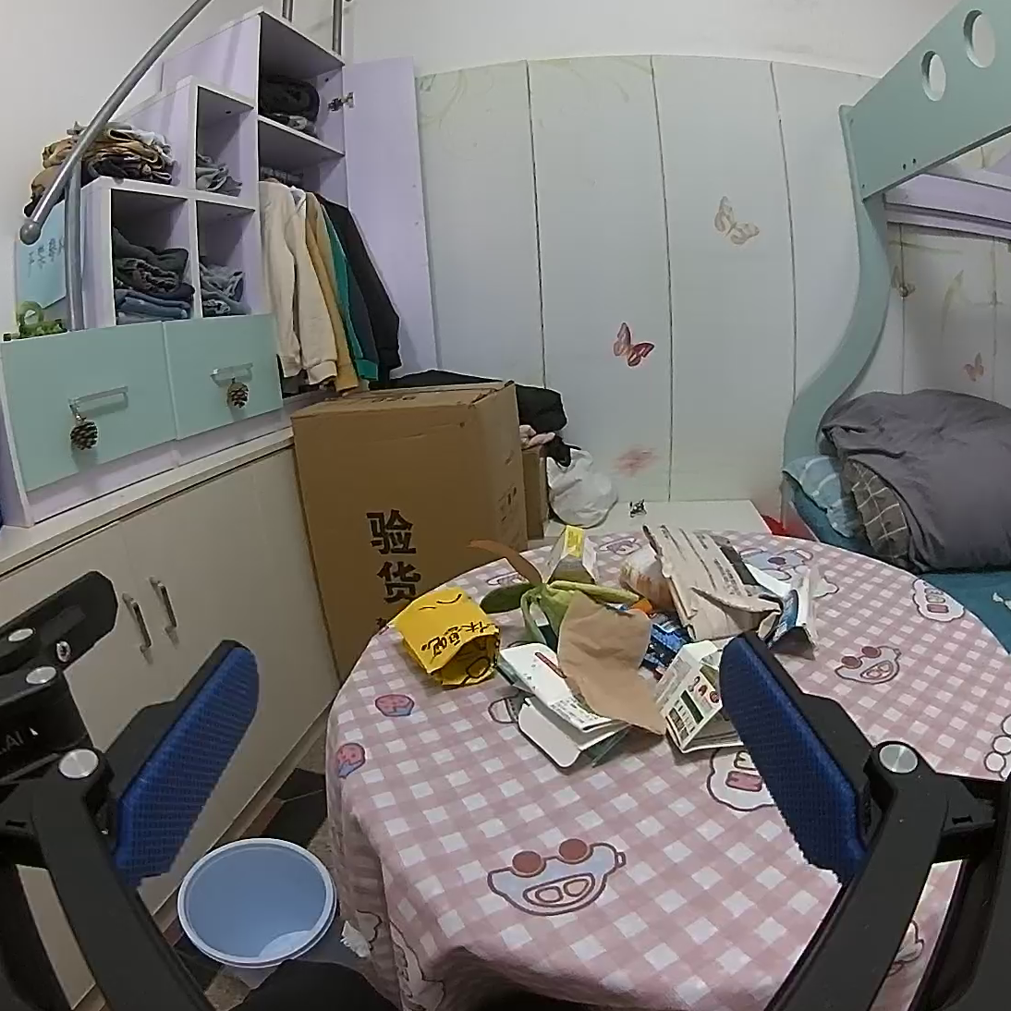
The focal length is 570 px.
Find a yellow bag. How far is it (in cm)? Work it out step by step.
Position in the image: (447, 641)
Edge pixels: (419, 666), (483, 612)
Size in pixels = sqrt((483 - 419)^2 + (666 - 612)^2) = 84 px
True size ≈ 6.4 cm
Depth = focal length * true size / size in pixels = 570 * 6.4 / 84 = 43.4 cm
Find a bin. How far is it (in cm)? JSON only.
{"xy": [258, 900], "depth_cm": 70.4}
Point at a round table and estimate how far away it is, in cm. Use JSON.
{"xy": [635, 854], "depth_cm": 24.2}
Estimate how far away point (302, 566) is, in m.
1.27
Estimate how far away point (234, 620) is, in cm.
103.1
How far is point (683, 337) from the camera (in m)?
1.63
